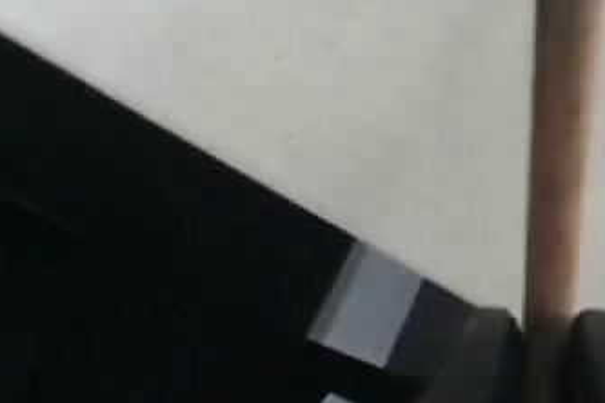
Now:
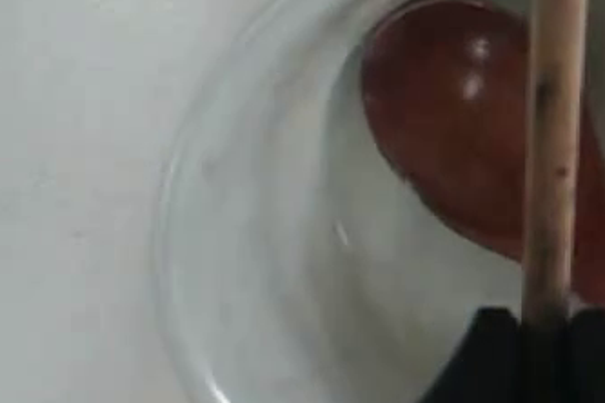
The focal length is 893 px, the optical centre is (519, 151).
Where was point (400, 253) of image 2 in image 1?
out of view
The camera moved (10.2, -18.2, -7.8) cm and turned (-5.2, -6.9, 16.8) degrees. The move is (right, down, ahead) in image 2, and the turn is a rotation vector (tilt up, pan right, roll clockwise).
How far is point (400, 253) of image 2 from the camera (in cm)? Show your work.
In image 1: out of view, so can't triangulate
Estimated depth ≈ 19.9 cm
